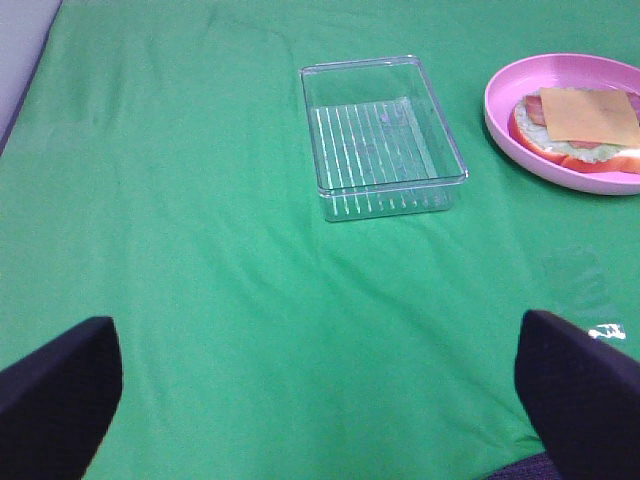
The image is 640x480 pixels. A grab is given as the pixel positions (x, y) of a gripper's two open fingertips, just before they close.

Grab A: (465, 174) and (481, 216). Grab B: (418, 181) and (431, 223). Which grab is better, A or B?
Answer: B

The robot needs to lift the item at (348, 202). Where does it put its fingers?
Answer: [[408, 131], [456, 125]]

